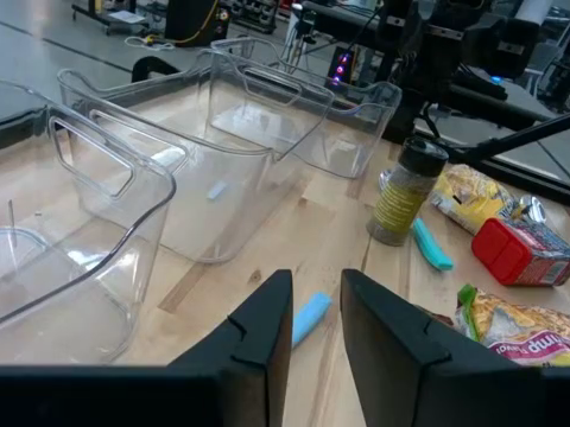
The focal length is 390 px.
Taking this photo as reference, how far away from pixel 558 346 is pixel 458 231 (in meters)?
0.219

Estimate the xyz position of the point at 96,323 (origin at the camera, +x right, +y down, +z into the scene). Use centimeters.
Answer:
(-11.7, 6.8, 23.7)

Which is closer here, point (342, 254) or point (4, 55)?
point (342, 254)

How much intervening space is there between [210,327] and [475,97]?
1067 mm

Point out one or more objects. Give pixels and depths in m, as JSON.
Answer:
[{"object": "dark-capped spice jar", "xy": [397, 193], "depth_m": 0.378}]

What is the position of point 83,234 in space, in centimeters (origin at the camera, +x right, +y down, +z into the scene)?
(-15.8, 1.6, 29.9)

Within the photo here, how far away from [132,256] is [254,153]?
0.414ft

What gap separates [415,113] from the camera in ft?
2.221

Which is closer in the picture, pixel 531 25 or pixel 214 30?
pixel 531 25

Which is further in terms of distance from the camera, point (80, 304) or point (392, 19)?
point (392, 19)

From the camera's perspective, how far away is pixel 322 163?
0.535 m

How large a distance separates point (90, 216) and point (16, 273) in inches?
3.09

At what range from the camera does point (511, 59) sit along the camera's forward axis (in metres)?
0.465

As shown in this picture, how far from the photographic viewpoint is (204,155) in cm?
26.0

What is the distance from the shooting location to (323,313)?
287mm

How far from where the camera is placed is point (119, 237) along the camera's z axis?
12.06 inches

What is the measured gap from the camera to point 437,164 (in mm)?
356

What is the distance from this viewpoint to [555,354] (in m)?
0.261
